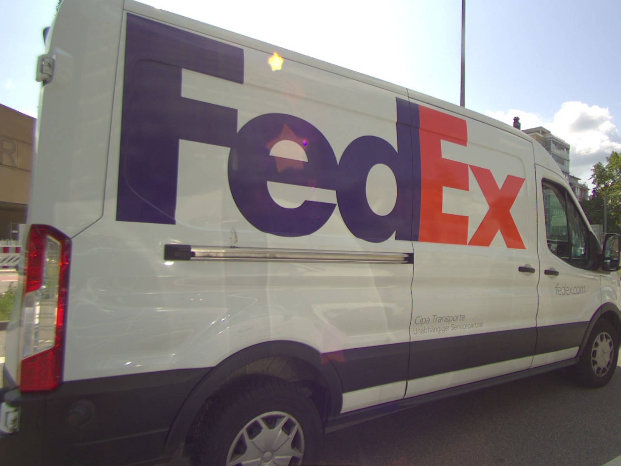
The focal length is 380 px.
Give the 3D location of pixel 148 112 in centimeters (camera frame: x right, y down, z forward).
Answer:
(-71, -51, 171)

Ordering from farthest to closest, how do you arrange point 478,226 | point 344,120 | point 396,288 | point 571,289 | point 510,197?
point 571,289 > point 510,197 > point 478,226 > point 396,288 > point 344,120

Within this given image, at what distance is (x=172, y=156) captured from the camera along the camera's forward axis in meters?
1.75

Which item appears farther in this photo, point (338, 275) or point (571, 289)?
point (571, 289)

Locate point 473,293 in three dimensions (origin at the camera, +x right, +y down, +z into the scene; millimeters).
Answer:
(1211, 431, 2791)

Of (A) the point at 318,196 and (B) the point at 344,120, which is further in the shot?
(B) the point at 344,120

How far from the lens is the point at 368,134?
2314mm

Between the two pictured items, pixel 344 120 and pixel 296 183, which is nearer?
pixel 296 183

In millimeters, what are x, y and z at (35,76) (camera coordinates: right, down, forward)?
(-1069, -585, 1529)

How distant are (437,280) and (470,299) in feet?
1.12

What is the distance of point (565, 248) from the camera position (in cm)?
362

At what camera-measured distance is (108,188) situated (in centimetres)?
160

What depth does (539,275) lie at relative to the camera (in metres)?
3.25

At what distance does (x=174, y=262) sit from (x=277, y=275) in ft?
1.67

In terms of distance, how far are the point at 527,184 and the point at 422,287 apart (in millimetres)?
1522

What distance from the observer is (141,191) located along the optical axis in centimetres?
169

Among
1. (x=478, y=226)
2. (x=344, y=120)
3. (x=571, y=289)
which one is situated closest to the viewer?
(x=344, y=120)

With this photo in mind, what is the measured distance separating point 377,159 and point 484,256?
1206mm

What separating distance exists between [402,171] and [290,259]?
967mm

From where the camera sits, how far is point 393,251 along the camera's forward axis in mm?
2366

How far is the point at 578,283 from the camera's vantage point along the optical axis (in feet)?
12.0

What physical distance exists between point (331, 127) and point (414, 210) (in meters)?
0.77

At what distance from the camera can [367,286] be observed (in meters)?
2.29
